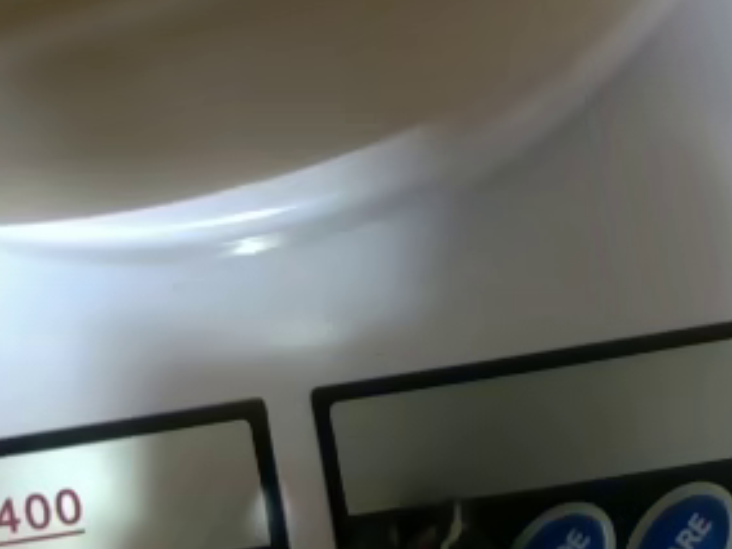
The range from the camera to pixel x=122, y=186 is 9.9 cm.
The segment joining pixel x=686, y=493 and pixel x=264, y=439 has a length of 4.8 cm.
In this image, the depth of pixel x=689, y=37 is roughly 9.5 cm.
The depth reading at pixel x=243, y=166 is 9.7 cm.
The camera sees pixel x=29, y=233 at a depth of 10.1 cm.
